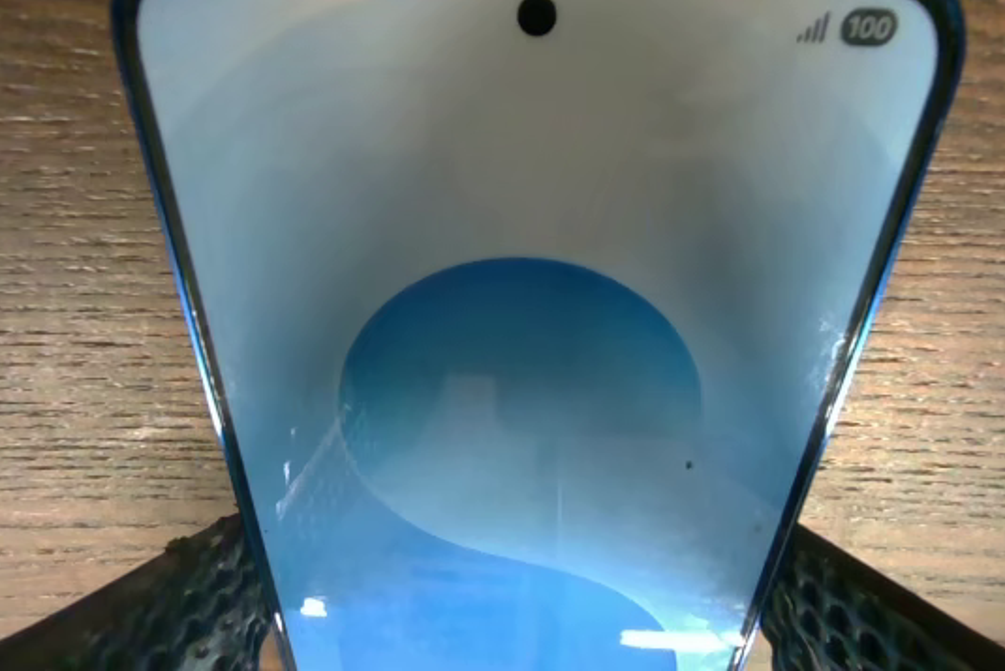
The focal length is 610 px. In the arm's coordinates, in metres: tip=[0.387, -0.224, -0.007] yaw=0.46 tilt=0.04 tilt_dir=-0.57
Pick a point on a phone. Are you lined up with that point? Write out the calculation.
Phone: at (526, 277)
Spot straight below the gripper: (521, 549)
Error right in the picture ~ 0.000 m
Error up in the picture ~ 0.049 m
Picture right, in the arm's axes = (cos(yaw), sin(yaw)) = (cos(0.46), sin(0.46)) = (0.896, 0.444)
Picture up, in the arm's axes = (-sin(yaw), cos(yaw)) = (-0.444, 0.896)
Move = error right * picture right + error up * picture up = 0.000 * (0.896, 0.444) + 0.049 * (-0.444, 0.896) = (-0.022, 0.044) m
Target = tip + move = (0.387, -0.224) + (-0.022, 0.044) = (0.365, -0.180) m
Length of the move = sqrt((-0.022)**2 + 0.044**2) = 0.049 m
Lined up (within 0.02 m)? 0.049 >= 0.02, so no
